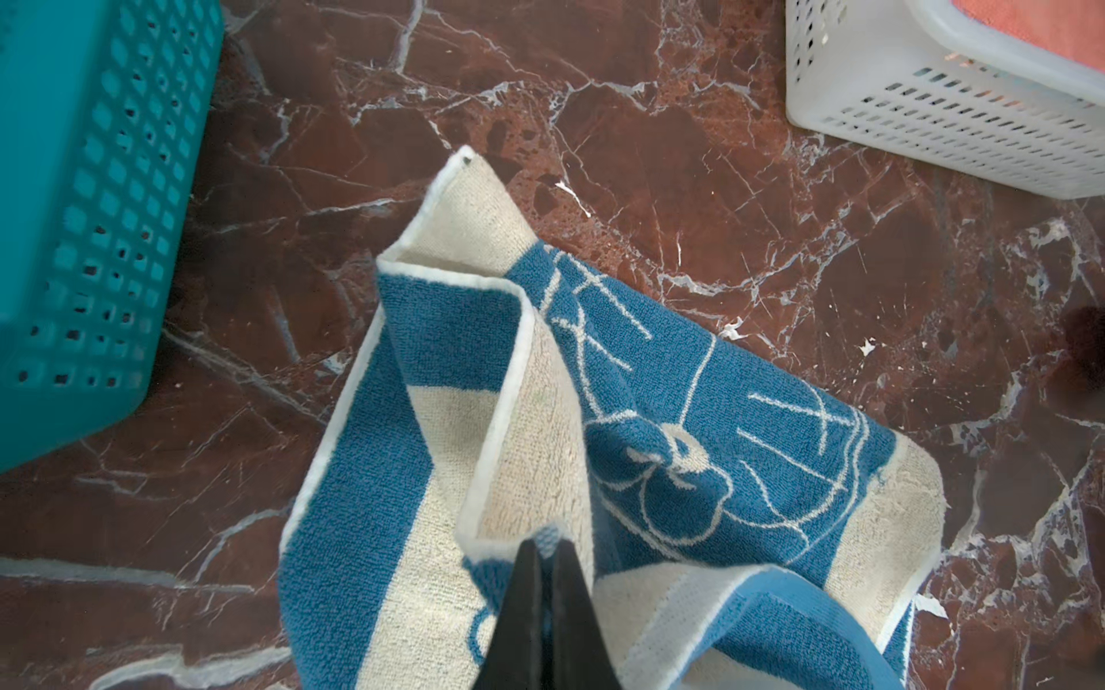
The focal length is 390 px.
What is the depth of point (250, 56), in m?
0.200
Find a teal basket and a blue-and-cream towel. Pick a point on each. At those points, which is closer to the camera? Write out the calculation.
Teal basket: at (105, 65), depth ≈ 12.8 cm
Blue-and-cream towel: at (761, 504), depth ≈ 21.7 cm
Compare the depths: 12.8 < 21.7
Answer: teal basket
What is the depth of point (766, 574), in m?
0.195
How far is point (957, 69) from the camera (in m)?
0.194
